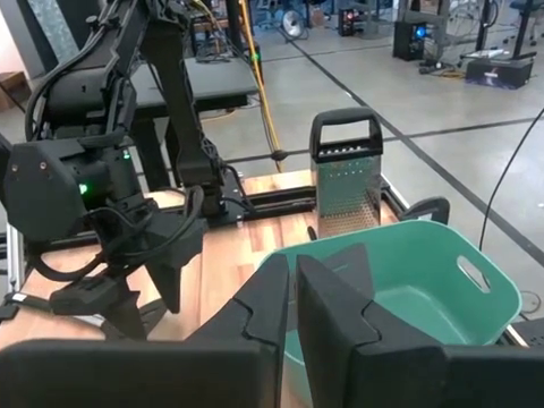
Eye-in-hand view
- Which sits further from the lens, the point at 312,326 or the point at 493,138?
a. the point at 493,138
b. the point at 312,326
- a. the point at 493,138
- Where along the depth axis is the point at 492,108, counting from the camera?
a. 1.738 m
b. 3.432 m
- b. 3.432 m
- please estimate depth for the point at 441,202
a. 0.696 m
b. 1.163 m
c. 1.944 m
- a. 0.696 m
- Which one's further back, the point at 411,363 or the point at 105,164?
a. the point at 105,164
b. the point at 411,363
- a. the point at 105,164
- depth from camera for the point at 297,65
a. 5.475 m
b. 11.815 m
c. 25.496 m
- a. 5.475 m
